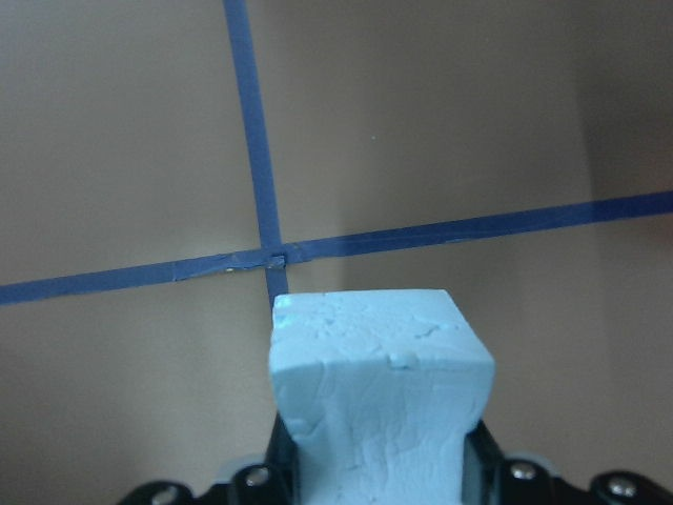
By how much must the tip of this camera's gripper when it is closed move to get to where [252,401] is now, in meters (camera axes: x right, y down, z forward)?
(-0.055, 0.016, 0.082)

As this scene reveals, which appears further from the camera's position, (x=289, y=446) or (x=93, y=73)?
(x=93, y=73)

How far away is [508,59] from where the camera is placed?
220mm

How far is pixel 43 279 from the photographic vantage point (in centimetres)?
24.1

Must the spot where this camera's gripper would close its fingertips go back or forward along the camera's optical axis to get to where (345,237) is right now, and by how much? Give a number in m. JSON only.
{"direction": "forward", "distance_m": 0.072}

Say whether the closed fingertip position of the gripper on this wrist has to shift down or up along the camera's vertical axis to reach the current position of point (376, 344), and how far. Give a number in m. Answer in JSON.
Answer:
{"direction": "up", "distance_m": 0.034}

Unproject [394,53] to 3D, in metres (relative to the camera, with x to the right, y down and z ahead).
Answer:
(0.024, -0.090, 0.223)

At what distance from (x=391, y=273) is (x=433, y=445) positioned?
11.2cm

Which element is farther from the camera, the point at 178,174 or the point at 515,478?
the point at 178,174

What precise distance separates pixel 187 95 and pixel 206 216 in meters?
0.058

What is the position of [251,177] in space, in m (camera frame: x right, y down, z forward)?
(-0.043, -0.034, 0.231)

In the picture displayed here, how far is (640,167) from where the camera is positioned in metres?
0.222

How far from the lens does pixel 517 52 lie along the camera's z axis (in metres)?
0.220

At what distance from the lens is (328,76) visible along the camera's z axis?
22.5 cm

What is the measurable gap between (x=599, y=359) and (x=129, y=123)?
251mm

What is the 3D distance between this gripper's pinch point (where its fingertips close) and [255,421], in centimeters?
10.3

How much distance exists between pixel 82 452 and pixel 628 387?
0.899 ft

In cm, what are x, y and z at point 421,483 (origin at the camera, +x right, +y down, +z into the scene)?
(2.1, 6.3, 13.1)

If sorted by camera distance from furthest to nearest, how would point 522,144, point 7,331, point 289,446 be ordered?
1. point 7,331
2. point 522,144
3. point 289,446

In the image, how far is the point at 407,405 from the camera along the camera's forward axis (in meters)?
0.127

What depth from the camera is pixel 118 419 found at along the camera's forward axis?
9.68 inches

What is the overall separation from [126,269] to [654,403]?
10.40 inches

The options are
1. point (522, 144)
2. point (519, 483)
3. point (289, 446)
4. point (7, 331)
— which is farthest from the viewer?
point (7, 331)

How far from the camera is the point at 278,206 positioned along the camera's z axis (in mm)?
232

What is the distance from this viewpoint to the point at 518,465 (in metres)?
0.110

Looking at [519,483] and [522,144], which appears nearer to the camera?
[519,483]

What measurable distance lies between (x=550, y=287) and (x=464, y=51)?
0.117 m
